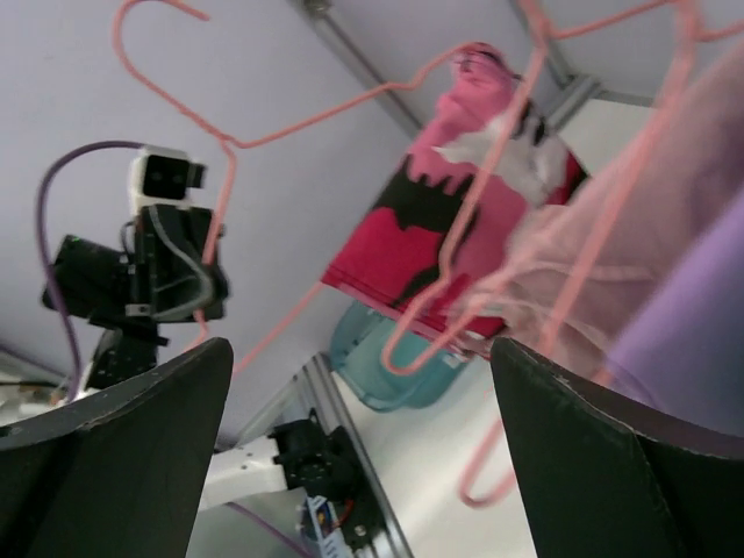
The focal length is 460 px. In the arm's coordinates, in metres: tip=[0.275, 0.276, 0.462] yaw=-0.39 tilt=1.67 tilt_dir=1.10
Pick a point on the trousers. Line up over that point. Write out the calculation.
Trousers: at (455, 220)
Spot straight below the gripper: below the image
Gap right in the image ≈ -0.008 m
Gap up in the image ≈ 0.229 m
Image right, in the arm's axes = (cos(yaw), sin(yaw)) = (cos(-0.39), sin(-0.39)) = (0.925, -0.380)
Image up, in the arm's axes = (-sin(yaw), cos(yaw)) = (0.380, 0.925)
Move = gap right · image right + gap up · image up = -0.008 · (0.925, -0.380) + 0.229 · (0.380, 0.925) = (0.080, 0.215) m
Goal = tip + move = (0.275, 0.276) + (0.080, 0.215) = (0.355, 0.491) m
Length of the move = √(0.080² + 0.215²) = 0.229 m
Already lined up (within 0.02 m)? 0.229 ≥ 0.02, so no
